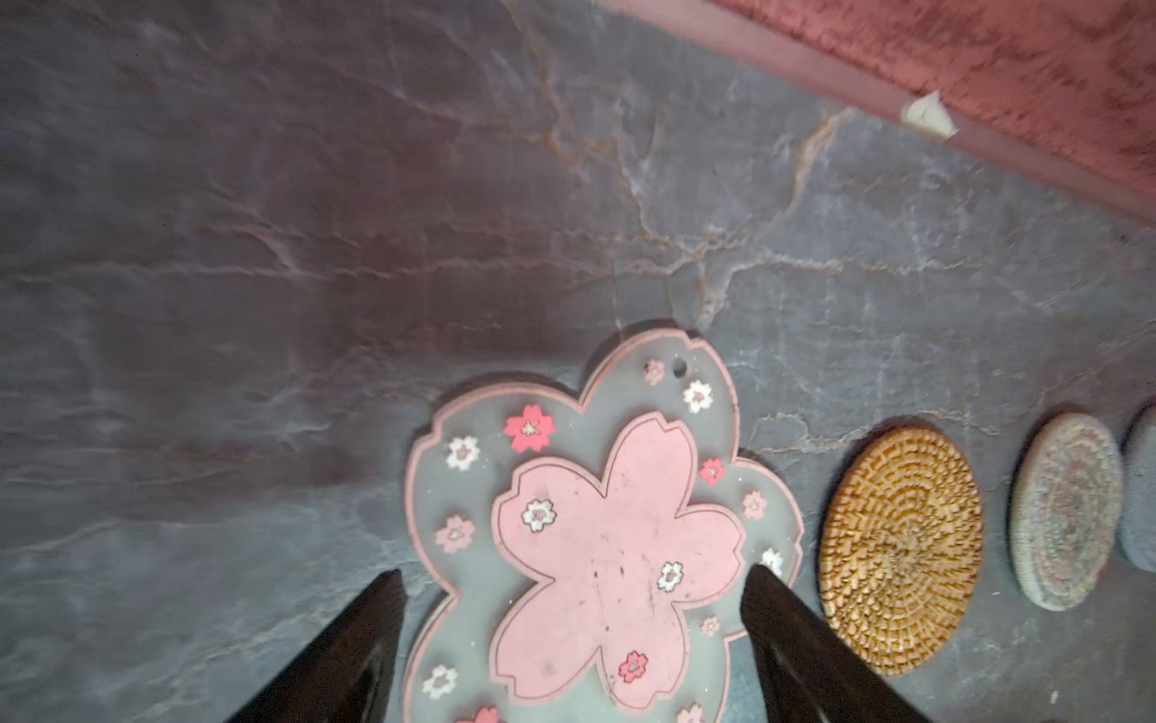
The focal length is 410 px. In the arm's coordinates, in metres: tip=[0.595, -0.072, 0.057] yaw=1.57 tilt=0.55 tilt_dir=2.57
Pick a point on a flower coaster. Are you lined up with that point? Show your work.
Flower coaster: pixel (601, 550)
Spot straight below the gripper: (529, 524)
Gap right in the image ≈ 0.025 m
Gap up in the image ≈ -0.012 m
Image right, in the arm's axes = (cos(yaw), sin(yaw)) = (cos(1.57), sin(1.57)) = (0.001, 1.000)
Image up, in the arm's axes = (-sin(yaw), cos(yaw)) = (-1.000, 0.001)
Move = gap right × image right + gap up × image up = 0.025 × (0.001, 1.000) + (-0.012) × (-1.000, 0.001) = (0.012, 0.025) m
Target = tip + move = (0.595, -0.072) + (0.012, 0.025) = (0.607, -0.047) m
Length of the move = √(0.012² + 0.025²) = 0.028 m
Lined up (within 0.02 m)? 0.028 ≥ 0.02, so no
